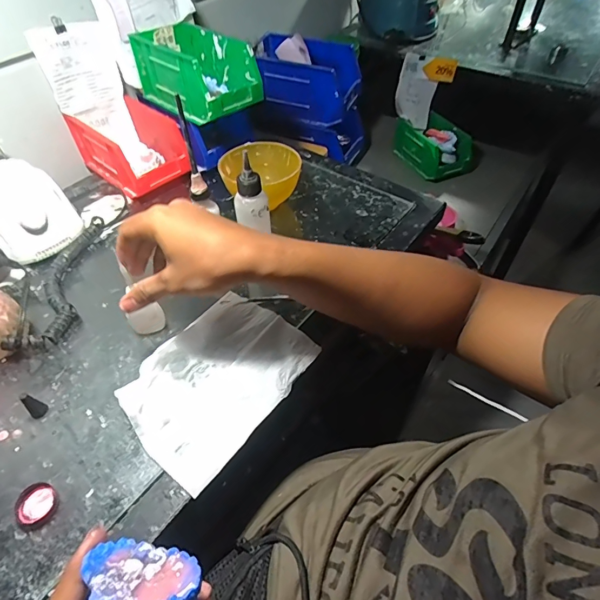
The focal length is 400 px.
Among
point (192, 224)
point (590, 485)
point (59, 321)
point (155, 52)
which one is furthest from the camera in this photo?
point (155, 52)

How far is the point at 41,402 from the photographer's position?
0.38 metres

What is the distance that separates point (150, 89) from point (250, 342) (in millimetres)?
437

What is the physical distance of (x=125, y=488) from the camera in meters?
0.34

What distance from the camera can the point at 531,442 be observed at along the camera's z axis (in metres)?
0.28

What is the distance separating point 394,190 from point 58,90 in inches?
19.54

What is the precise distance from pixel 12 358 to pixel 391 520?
40.1 cm

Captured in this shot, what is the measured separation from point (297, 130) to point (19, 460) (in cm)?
73.4

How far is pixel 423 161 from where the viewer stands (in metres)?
0.88

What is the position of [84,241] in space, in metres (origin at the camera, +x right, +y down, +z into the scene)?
(-0.280, -0.076, 0.522)

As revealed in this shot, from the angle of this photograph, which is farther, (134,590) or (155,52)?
(155,52)

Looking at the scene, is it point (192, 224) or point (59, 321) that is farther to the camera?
point (59, 321)

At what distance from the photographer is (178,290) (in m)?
0.34

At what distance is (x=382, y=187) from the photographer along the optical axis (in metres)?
0.61

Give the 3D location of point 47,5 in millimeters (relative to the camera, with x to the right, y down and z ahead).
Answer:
(-331, -386, 527)

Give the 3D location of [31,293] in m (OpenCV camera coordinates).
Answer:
(-0.317, -0.007, 0.473)

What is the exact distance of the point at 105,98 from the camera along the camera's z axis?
0.63 meters

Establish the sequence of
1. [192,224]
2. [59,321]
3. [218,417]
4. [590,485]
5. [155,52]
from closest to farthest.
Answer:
[590,485]
[192,224]
[218,417]
[59,321]
[155,52]

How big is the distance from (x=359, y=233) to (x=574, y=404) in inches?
13.09

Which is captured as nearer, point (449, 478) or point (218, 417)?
point (449, 478)

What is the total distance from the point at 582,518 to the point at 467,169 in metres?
0.83

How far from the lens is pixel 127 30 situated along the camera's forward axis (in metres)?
0.56

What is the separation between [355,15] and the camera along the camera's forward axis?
1.02 metres
